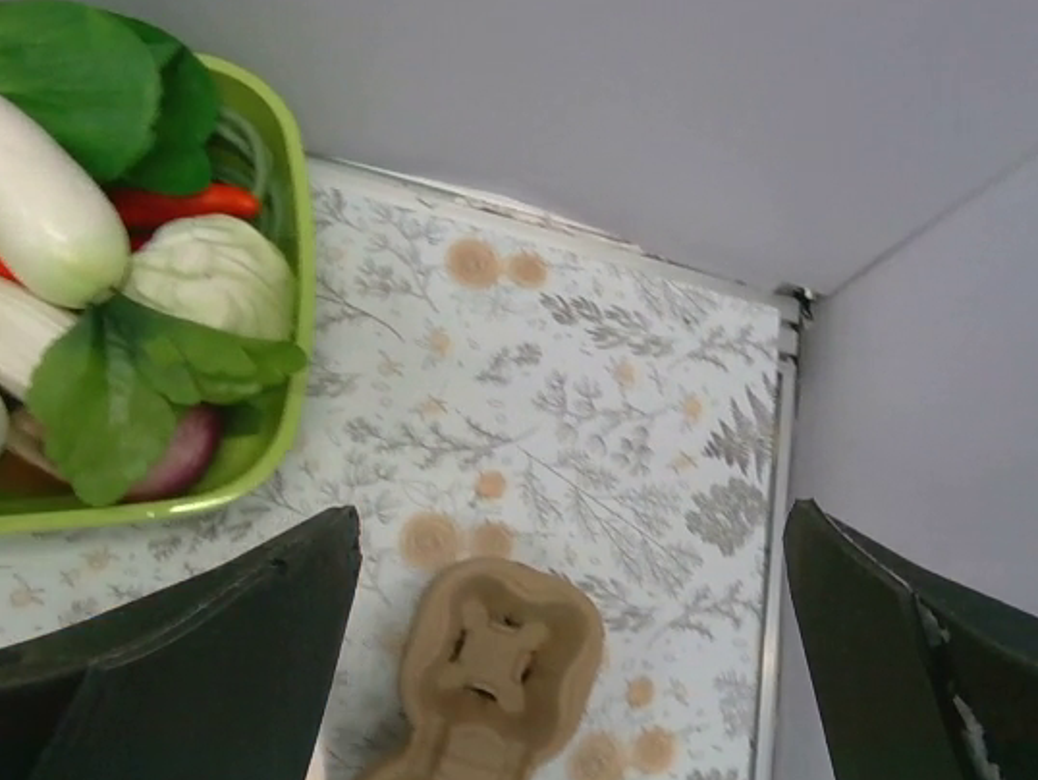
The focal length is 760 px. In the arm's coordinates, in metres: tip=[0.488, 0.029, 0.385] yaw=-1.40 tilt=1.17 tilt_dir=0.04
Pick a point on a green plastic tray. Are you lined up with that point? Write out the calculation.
Green plastic tray: pixel (259, 437)
Spot straight below the gripper: (428, 604)
Error right in the image ≈ -0.097 m
Error up in the image ≈ 0.089 m
Image right, in the arm's axes = (cos(yaw), sin(yaw)) = (cos(-1.40), sin(-1.40)) = (0.170, -0.985)
Image up, in the arm's axes = (-sin(yaw), cos(yaw)) = (0.985, 0.170)
Move = error right × image right + error up × image up = -0.097 × (0.170, -0.985) + 0.089 × (0.985, 0.170) = (0.071, 0.111) m
Goal = tip + move = (0.488, 0.029) + (0.071, 0.111) = (0.559, 0.140) m
Distance to move = √(0.071² + 0.111²) = 0.132 m
Lined up (within 0.02 m)? 0.132 ≥ 0.02, so no
